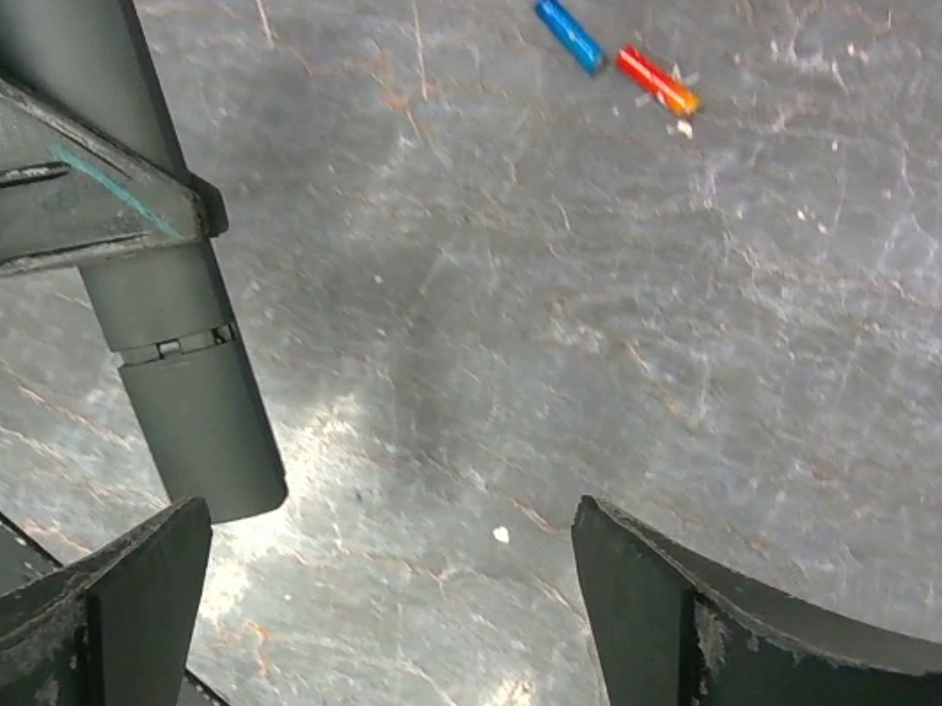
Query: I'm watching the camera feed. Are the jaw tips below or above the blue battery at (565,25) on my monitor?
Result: In the photo, the jaw tips are below the blue battery at (565,25).
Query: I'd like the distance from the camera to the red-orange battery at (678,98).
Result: Depth: 305 millimetres.
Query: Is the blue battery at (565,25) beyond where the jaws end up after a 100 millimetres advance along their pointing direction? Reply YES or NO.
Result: YES
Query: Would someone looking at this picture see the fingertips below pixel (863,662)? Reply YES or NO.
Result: NO.
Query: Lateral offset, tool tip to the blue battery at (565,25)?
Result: About 83 millimetres to the right, I think.
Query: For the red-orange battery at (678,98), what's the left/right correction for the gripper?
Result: Probably 130 millimetres to the right.
